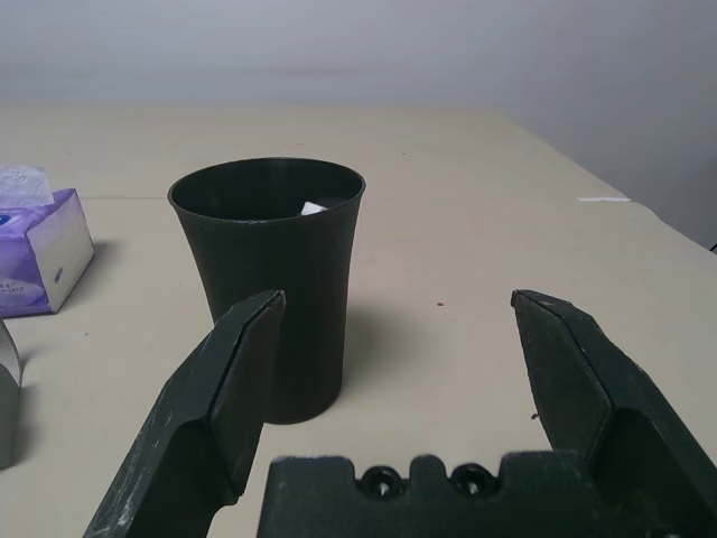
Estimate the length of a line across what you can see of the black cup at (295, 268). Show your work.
Real size ≈ 13.1 cm
Endpoints: (255, 159), (340, 389)
Apparent size = sqrt((340 - 255)^2 + (389 - 159)^2) = 245 px
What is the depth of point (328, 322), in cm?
21.3
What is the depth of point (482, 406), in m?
0.234
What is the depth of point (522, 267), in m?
0.369
